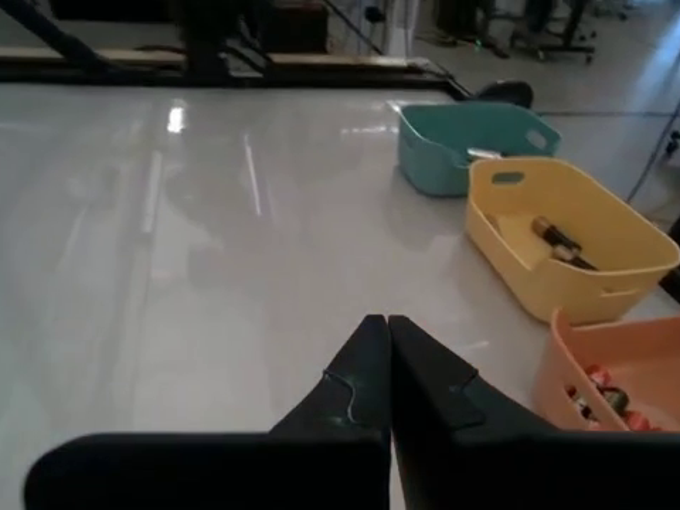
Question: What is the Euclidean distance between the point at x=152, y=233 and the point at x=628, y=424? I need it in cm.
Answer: around 35.8 centimeters

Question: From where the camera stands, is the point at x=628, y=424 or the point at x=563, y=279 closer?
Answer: the point at x=628, y=424

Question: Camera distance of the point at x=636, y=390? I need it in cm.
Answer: around 28.6 centimeters

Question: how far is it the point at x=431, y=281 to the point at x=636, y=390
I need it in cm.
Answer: around 15.1 centimeters

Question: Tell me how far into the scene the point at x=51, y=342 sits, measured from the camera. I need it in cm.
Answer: around 28.3 centimeters

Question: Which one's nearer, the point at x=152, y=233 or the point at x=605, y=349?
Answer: the point at x=605, y=349

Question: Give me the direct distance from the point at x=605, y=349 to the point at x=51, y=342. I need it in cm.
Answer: around 34.8 centimeters

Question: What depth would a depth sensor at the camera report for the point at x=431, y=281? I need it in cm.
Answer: around 35.9 centimeters

